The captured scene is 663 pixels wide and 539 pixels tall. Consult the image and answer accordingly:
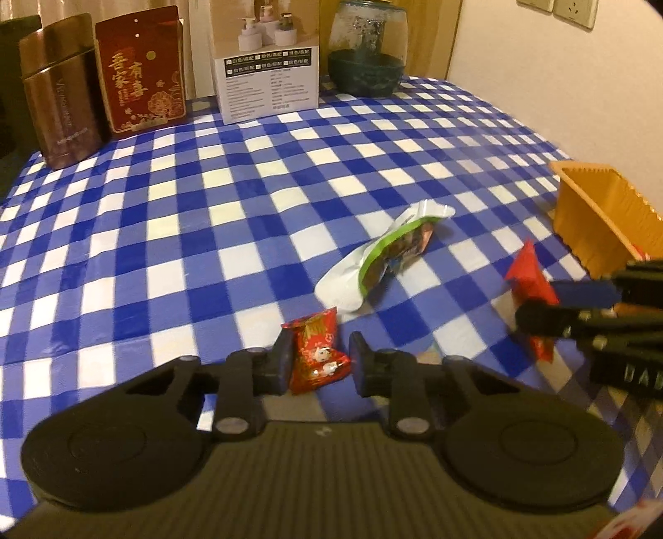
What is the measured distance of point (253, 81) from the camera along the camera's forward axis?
1.072ft

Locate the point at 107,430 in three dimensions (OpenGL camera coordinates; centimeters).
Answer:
(-4.7, -3.7, -4.8)

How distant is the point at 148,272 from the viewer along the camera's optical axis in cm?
19.2

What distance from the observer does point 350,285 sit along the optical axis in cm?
16.6

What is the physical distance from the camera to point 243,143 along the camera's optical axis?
31.8 cm

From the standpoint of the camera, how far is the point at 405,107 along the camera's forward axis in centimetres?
42.4

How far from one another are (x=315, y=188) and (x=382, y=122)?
0.180 meters

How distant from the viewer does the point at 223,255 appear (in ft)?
0.686

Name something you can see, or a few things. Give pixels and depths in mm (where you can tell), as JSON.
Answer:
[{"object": "orange tray", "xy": [597, 211]}, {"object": "green-edged snack bag", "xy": [385, 253], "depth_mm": 180}, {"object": "small red candy packet", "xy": [314, 342], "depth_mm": 148}, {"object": "red box", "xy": [141, 78], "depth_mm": 281}, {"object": "white box", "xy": [269, 83], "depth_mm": 336}, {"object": "glass jar", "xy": [364, 54]}]

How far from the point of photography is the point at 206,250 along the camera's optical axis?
0.212 meters

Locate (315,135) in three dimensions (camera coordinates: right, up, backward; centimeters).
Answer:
(-0.7, 14.4, -33.4)

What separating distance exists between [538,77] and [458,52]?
0.696ft

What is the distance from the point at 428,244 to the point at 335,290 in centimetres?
9.0

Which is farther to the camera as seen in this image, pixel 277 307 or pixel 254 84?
pixel 254 84

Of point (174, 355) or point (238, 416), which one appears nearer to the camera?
point (238, 416)

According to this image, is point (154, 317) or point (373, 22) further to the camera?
point (373, 22)

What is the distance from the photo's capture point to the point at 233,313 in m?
0.180

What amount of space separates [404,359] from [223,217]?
0.615 ft
